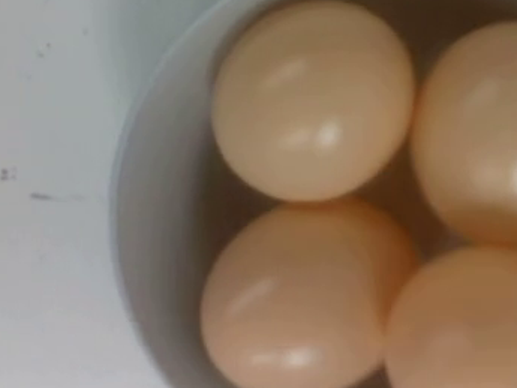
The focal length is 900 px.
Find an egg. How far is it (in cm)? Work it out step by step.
Position in the image: (313, 96)
Edges: (313, 2), (313, 199)
Size in the image = 199 − 2 = 197 px
Physical size ≈ 4.5 cm
Depth = focal length × physical size / size in the image = 900 × 4.5 / 197 = 20.6 cm
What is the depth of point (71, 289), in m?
0.258
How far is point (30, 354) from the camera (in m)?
0.264
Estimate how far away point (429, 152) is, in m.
0.193
